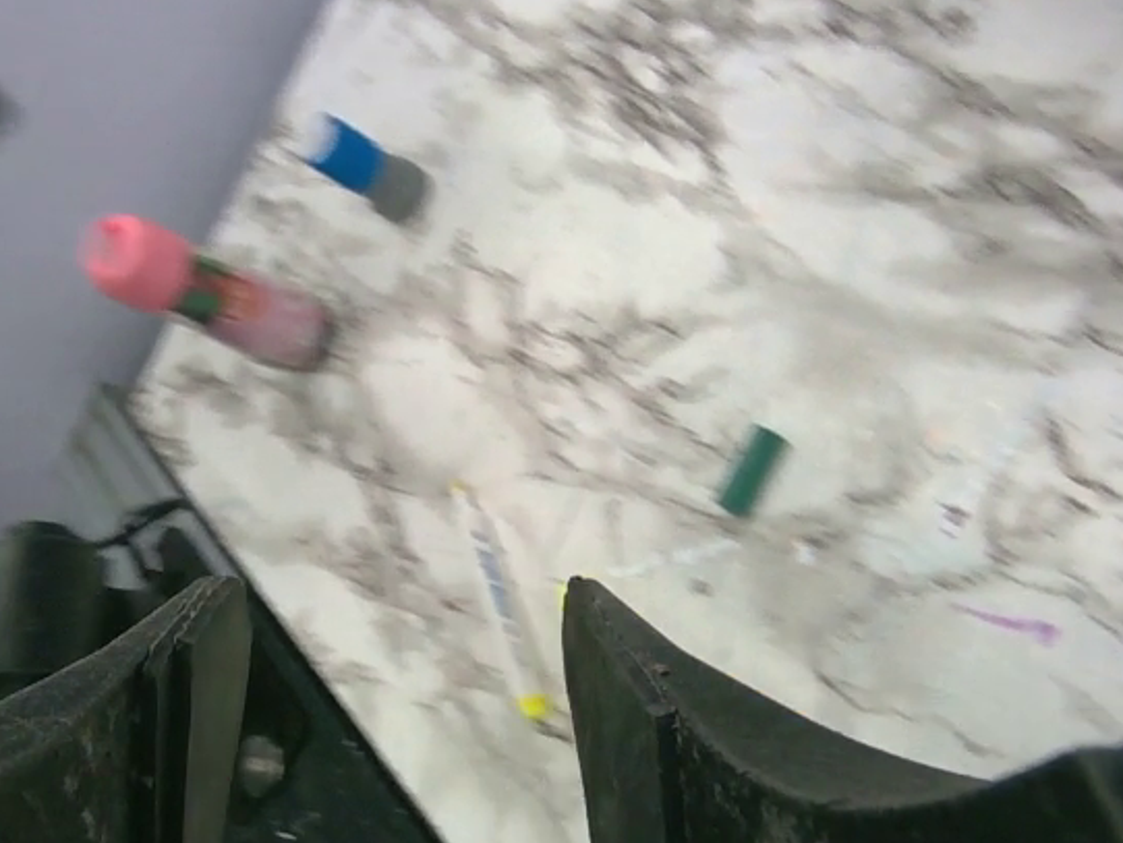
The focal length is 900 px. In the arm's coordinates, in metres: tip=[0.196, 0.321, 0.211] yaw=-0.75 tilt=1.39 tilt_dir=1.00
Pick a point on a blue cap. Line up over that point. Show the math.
Blue cap: at (340, 152)
Spot straight below the gripper: (843, 736)
Offset right in the picture ≈ -0.157 m
Offset up in the picture ≈ 0.289 m
Picture right, in the arm's axes = (cos(yaw), sin(yaw)) = (cos(-0.75), sin(-0.75)) = (0.732, -0.682)
Picture up, in the arm's axes = (-sin(yaw), cos(yaw)) = (0.682, 0.732)
Move = offset right * picture right + offset up * picture up = -0.157 * (0.732, -0.682) + 0.289 * (0.682, 0.732) = (0.082, 0.319) m
Target = tip + move = (0.196, 0.321) + (0.082, 0.319) = (0.278, 0.640) m
Distance to move = sqrt(0.082^2 + 0.319^2) = 0.329 m
Lined up already (within 0.02 m)? 0.329 >= 0.02, so no
